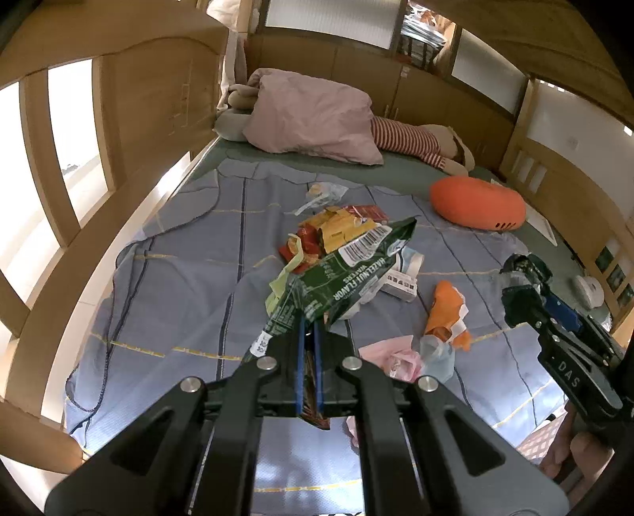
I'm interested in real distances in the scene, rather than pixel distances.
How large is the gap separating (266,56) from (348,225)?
3.729 ft

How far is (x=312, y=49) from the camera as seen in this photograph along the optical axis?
35.94 inches

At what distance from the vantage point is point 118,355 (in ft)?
0.71

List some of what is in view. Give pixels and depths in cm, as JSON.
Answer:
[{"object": "orange wrapper", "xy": [446, 314], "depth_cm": 31.0}, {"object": "green hazelnut wafer wrapper", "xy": [349, 274], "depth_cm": 11.6}]

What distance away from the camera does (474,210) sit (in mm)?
538

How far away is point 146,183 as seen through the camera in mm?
402

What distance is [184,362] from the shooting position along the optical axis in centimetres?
23.7

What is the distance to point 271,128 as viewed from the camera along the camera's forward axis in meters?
0.69

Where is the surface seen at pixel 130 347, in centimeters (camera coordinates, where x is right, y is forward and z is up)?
(-22.0, 23.0, -11.3)

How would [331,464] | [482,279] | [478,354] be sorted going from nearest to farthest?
[331,464]
[478,354]
[482,279]

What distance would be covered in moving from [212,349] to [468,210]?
0.65 metres

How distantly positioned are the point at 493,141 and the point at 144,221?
2031 millimetres

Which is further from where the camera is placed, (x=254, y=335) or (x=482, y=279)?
(x=482, y=279)

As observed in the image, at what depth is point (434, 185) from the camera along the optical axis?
58.3cm

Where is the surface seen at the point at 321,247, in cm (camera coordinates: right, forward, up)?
(2.2, 37.8, 1.4)

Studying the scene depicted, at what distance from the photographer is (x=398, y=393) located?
0.215 ft

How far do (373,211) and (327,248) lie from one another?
0.20 m

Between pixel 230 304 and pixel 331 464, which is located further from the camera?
pixel 230 304
